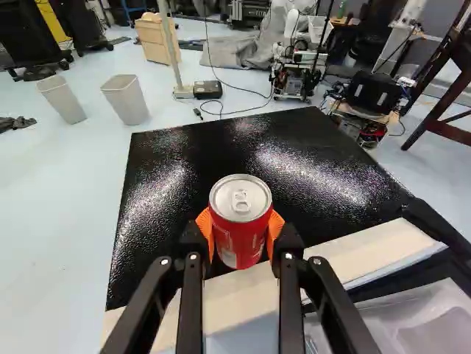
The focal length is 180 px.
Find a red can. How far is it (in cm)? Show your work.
Pixel: (240, 242)
Edges: (212, 221), (267, 221)
Apparent size = 267 - 212 = 55 px
True size ≈ 5.0 cm
Distance from the camera = focal length · true size / apparent size = 180 · 5.0 / 55 = 16.4 cm
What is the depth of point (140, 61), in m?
3.08
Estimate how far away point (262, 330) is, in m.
0.78
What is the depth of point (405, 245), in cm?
23.9
